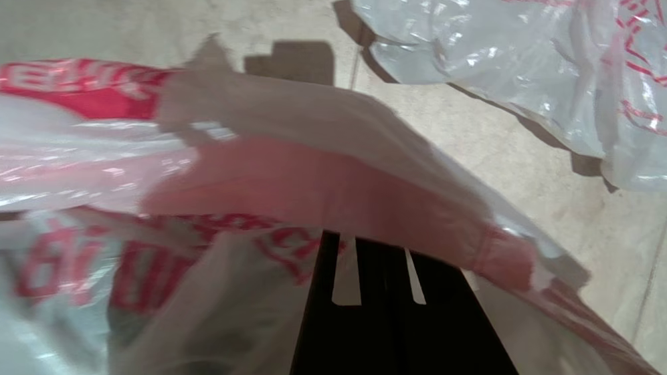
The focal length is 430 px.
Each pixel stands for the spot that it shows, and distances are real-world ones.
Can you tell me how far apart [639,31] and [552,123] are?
0.075 meters

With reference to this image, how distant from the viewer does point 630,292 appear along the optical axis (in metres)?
0.385

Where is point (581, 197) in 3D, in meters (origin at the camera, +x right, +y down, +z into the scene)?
(0.215, 0.009, 0.374)

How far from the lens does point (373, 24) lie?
0.257 meters

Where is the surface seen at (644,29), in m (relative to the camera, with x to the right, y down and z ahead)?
(0.200, -0.102, 0.276)

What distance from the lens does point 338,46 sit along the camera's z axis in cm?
35.1

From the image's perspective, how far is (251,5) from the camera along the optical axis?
34.3cm

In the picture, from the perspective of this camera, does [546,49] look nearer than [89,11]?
Yes

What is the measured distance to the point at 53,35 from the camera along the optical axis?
1.116 ft

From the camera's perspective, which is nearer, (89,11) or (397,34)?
(397,34)

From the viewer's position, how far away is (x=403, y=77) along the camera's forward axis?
11.75 inches

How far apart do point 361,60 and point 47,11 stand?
0.816 feet

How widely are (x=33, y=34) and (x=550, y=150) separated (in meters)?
0.431

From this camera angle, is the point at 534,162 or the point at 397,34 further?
the point at 534,162

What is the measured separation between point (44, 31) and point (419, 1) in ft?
0.952

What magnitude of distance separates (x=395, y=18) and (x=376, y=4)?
0.54 inches

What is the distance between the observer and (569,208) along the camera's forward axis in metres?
0.375

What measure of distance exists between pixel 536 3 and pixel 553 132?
102 millimetres

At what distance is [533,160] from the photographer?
0.369m

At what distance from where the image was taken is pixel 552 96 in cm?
29.9

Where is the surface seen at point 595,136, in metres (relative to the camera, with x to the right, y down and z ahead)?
(0.188, -0.037, 0.309)
